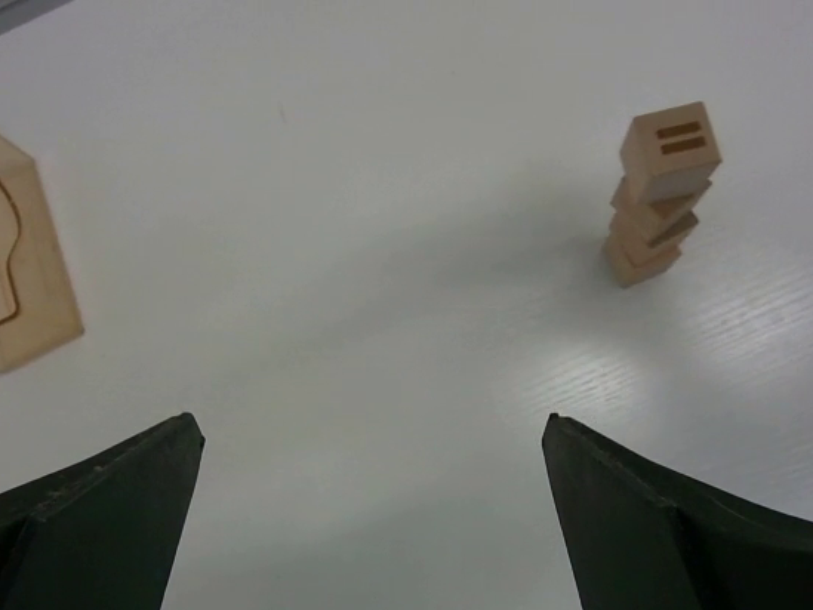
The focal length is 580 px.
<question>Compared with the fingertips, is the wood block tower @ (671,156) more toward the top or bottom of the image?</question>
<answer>The wood block tower @ (671,156) is closer to the top edge than the fingertips.</answer>
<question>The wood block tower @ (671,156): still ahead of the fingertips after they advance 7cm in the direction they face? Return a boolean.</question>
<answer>true</answer>
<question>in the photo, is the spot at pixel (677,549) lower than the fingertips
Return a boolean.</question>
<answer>True.</answer>
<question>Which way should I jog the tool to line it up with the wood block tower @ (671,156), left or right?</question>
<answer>It's right for the wood block tower @ (671,156).</answer>
